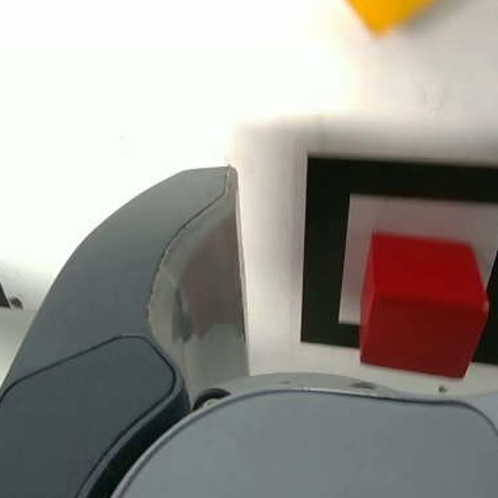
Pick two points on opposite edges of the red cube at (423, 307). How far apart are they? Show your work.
Actual size ≈ 5.5 cm
Endpoints: (415, 371), (433, 237)
Size in pixels = √((433 - 415)² + (371 - 237)²) = 135 px
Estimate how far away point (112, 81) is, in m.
0.206
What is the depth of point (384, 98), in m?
0.186
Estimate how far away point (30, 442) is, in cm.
6.3
